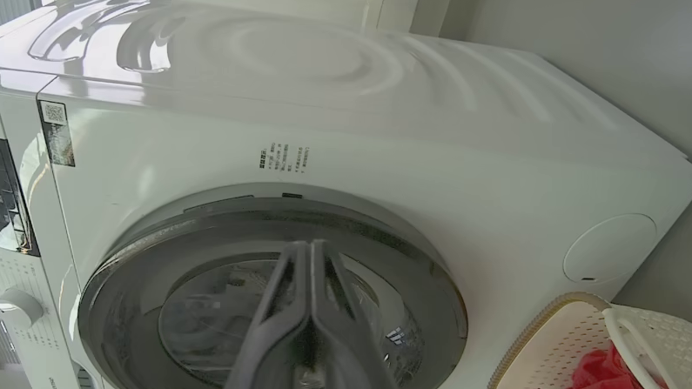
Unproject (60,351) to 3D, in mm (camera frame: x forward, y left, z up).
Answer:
(562, 419, -229)

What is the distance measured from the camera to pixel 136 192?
0.433 m

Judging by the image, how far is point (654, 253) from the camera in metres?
0.581

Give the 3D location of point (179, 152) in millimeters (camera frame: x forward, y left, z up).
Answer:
(414, 169, 42)

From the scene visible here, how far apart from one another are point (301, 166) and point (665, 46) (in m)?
0.527

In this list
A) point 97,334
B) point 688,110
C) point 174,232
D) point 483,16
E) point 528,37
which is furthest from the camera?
point 483,16

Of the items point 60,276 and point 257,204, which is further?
point 60,276

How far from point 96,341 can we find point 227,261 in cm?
20.5

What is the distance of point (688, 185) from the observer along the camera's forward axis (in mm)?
507

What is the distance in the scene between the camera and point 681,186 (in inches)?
19.91

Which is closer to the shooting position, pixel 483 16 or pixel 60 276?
pixel 60 276

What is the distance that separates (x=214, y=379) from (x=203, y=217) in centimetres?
35.3

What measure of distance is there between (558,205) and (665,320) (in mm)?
163

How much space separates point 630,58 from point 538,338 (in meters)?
0.427

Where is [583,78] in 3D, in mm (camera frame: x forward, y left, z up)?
(762, -388, 190)

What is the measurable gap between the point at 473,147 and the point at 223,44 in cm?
37.2

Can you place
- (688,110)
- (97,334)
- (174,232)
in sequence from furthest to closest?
1. (688,110)
2. (97,334)
3. (174,232)

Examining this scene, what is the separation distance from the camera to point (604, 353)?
559 millimetres

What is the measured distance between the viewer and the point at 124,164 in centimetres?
41.3

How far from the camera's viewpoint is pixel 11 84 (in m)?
0.373

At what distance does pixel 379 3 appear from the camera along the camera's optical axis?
1282 mm

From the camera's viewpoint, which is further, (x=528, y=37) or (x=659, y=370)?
(x=528, y=37)

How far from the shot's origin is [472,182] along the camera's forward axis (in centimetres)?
46.8
